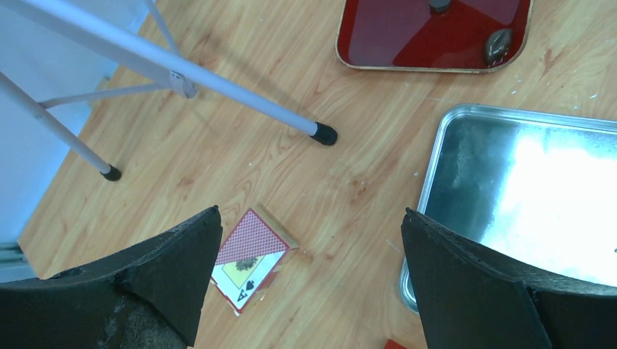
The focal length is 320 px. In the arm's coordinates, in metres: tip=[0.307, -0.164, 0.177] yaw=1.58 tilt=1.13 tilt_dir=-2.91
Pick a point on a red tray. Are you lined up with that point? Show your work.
Red tray: pixel (395, 36)
Where the gripper would land, going straight down: (385, 226)
Offset right in the picture ≈ 0.019 m
Offset up in the picture ≈ 0.189 m
Picture right, in the arm's axes = (cos(yaw), sin(yaw)) = (cos(1.58), sin(1.58)) = (-0.009, 1.000)
Picture up, in the arm's axes = (-sin(yaw), cos(yaw)) = (-1.000, -0.009)
Move = offset right * picture right + offset up * picture up = 0.019 * (-0.009, 1.000) + 0.189 * (-1.000, -0.009) = (-0.189, 0.017) m
New position = tip + move = (0.307, -0.164) + (-0.189, 0.017) = (0.118, -0.147) m
Distance to move = sqrt((-0.189)^2 + 0.017^2) = 0.190 m
Lined up (within 0.02 m)? 0.190 >= 0.02, so no
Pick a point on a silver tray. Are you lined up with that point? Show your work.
Silver tray: pixel (519, 189)
Where the gripper would land, going straight down: (385, 226)
Offset right in the picture ≈ 0.111 m
Offset up in the picture ≈ 0.030 m
Picture right, in the arm's axes = (cos(yaw), sin(yaw)) = (cos(1.58), sin(1.58)) = (-0.009, 1.000)
Picture up, in the arm's axes = (-sin(yaw), cos(yaw)) = (-1.000, -0.009)
Move = offset right * picture right + offset up * picture up = 0.111 * (-0.009, 1.000) + 0.030 * (-1.000, -0.009) = (-0.031, 0.111) m
New position = tip + move = (0.307, -0.164) + (-0.031, 0.111) = (0.276, -0.053) m
Distance to move = sqrt((-0.031)^2 + 0.111^2) = 0.115 m
Lined up (within 0.02 m)? 0.115 >= 0.02, so no
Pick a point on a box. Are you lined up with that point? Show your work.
Box: pixel (257, 249)
Where the gripper would land, going straight down: (385, 226)
Offset right in the picture ≈ -0.126 m
Offset up in the picture ≈ -0.023 m
Picture right, in the arm's axes = (cos(yaw), sin(yaw)) = (cos(1.58), sin(1.58)) = (-0.009, 1.000)
Picture up, in the arm's axes = (-sin(yaw), cos(yaw)) = (-1.000, -0.009)
Move = offset right * picture right + offset up * picture up = -0.126 * (-0.009, 1.000) + (-0.023) * (-1.000, -0.009) = (0.024, -0.126) m
New position = tip + move = (0.307, -0.164) + (0.024, -0.126) = (0.331, -0.290) m
Distance to move = sqrt(0.024^2 + (-0.126)^2) = 0.128 m
Lined up (within 0.02 m)? 0.128 >= 0.02, so no
